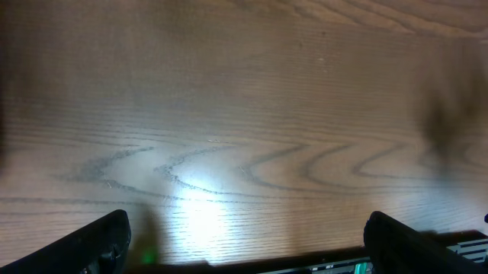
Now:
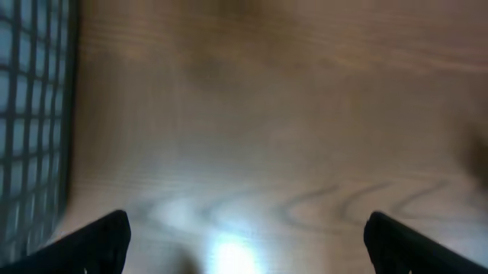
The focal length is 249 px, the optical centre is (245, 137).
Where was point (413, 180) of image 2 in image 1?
[375, 142]
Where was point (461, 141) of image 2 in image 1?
[423, 105]
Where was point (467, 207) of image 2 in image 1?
[418, 167]
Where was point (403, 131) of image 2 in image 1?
[372, 93]
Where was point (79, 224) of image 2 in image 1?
[20, 186]
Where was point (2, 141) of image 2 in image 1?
out of view
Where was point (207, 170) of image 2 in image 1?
[167, 127]
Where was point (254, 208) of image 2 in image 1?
[218, 168]
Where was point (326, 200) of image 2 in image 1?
[291, 160]
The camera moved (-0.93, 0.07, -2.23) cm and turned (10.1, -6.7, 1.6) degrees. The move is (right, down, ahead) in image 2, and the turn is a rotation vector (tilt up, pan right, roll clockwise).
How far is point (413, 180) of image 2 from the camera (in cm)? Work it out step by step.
Match in image 1: (375, 142)
Lens distortion: small
Without the rotation = (375, 142) rotated by (-10.1, 6.7, -1.6) degrees = (418, 184)
Shift in x = 418 - 413 = 5 px, too small to triangulate
Depth ≈ 40.2 cm
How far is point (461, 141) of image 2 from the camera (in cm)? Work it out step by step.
Match in image 1: (423, 105)
Lens distortion: small
Without the rotation = (423, 105) rotated by (-10.1, 6.7, -1.6) degrees = (469, 142)
Shift in x = 469 - 461 = 8 px, too small to triangulate
Depth ≈ 41.2 cm
